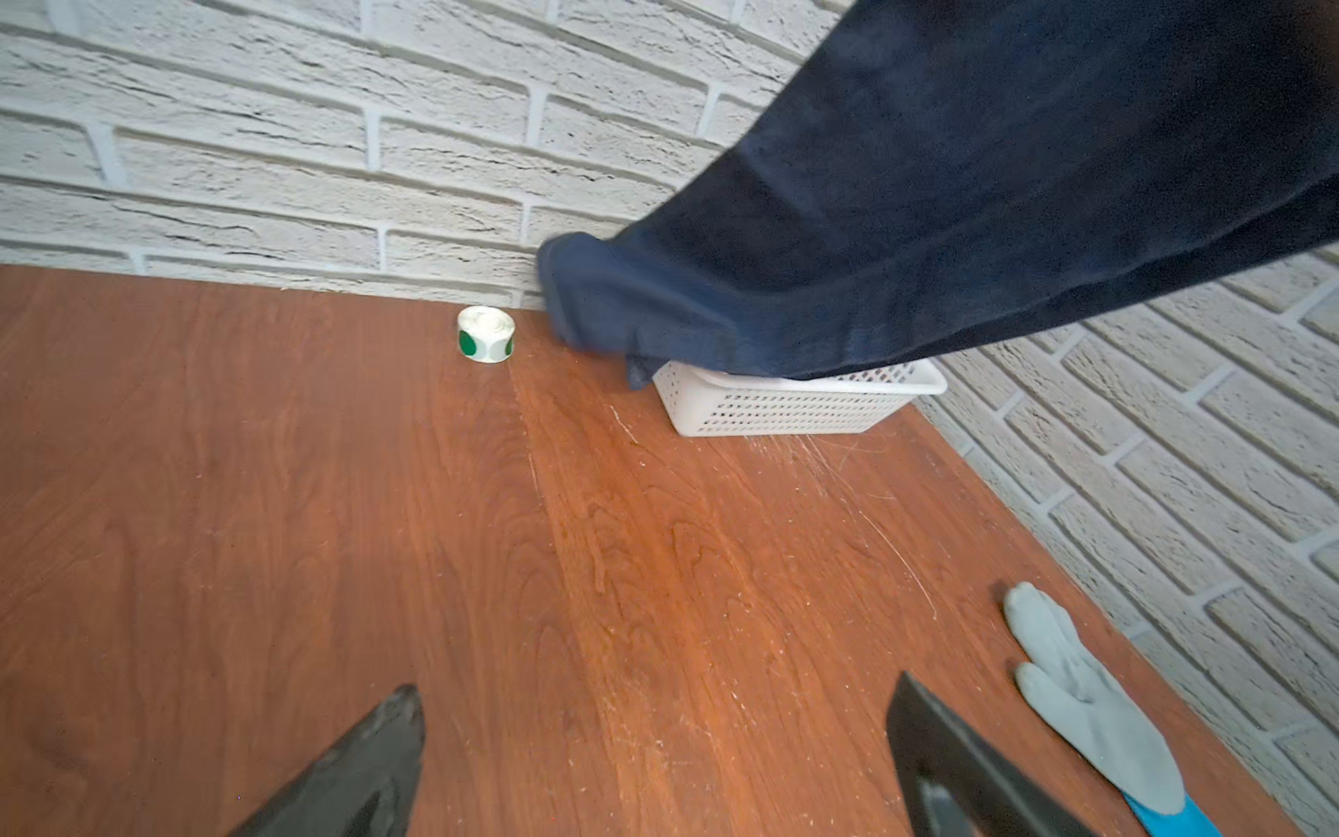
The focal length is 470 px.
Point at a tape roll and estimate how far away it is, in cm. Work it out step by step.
Position in the image: (485, 326)
Endpoints: (486, 306), (486, 362)
Size in pixels = 362 - 306 = 56 px
Actual size ≈ 5.6 cm
Depth = focal length × actual size / size in pixels = 470 × 5.6 / 56 = 47.0 cm
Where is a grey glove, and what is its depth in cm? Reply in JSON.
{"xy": [1071, 690], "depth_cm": 42.7}
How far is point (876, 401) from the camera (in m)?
0.565
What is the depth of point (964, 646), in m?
0.433
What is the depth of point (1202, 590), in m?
0.517
